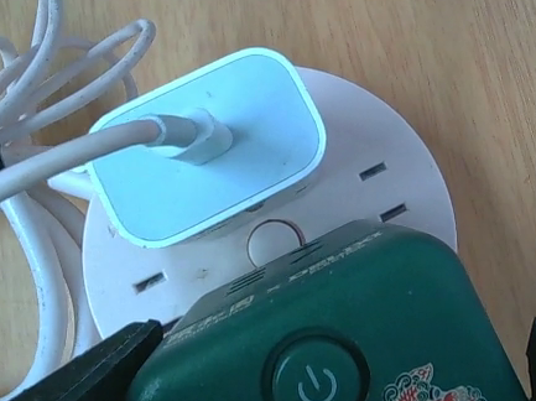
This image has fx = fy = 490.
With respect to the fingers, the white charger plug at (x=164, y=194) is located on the left.
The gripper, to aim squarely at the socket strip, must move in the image up.
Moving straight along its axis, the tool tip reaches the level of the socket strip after 5 cm.
